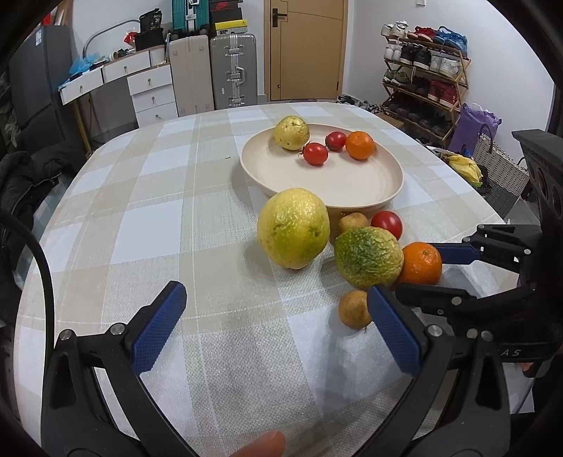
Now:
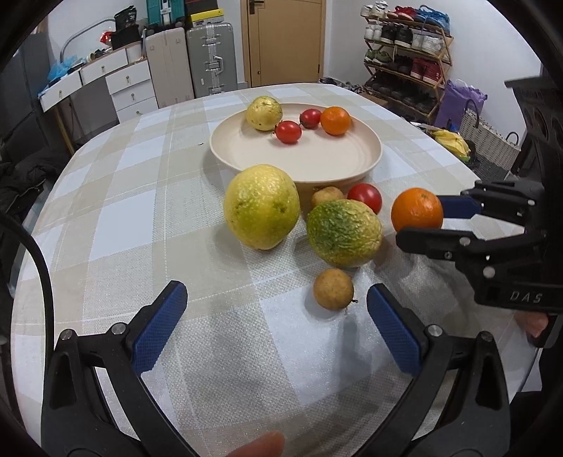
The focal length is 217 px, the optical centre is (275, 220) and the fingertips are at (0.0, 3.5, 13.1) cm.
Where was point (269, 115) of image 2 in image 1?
[297, 136]
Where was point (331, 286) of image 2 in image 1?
[356, 306]
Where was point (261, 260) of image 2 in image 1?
[289, 278]
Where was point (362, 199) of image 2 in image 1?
[385, 226]
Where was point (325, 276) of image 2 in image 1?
[351, 297]
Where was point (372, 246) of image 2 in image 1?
[395, 271]
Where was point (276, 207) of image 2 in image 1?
[311, 231]
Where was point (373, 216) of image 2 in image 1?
[397, 244]
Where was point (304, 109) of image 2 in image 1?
[330, 131]
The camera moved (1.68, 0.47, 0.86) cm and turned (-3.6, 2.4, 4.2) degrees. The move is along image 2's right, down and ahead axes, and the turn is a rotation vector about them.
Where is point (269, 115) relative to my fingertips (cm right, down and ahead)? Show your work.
Same point in image 1: (297, 136)
Lens distortion: too large to triangulate
Depth: about 25.0 cm
Right of the camera: about -0.8 cm
Down from the camera: about -13.2 cm
From the fingertips = (right, down, depth) - fingertips = (-0.8, -13.2, 25.0) - (0.0, 3.5, 13.1) = (-0.8, -16.7, 11.9) cm
If I closed now, would that point be between the fingertips? no
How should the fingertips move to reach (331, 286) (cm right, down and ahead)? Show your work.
Same point in image 1: (356, 306)
Lens distortion: too large to triangulate
Depth: about 11.6 cm
Right of the camera: about 3.1 cm
Down from the camera: about 3.7 cm
From the fingertips = (right, down, depth) - fingertips = (3.1, 3.7, 11.6) - (0.0, 3.5, 13.1) = (3.1, 0.2, -1.5) cm
If I closed now, would that point be between the fingertips? maybe
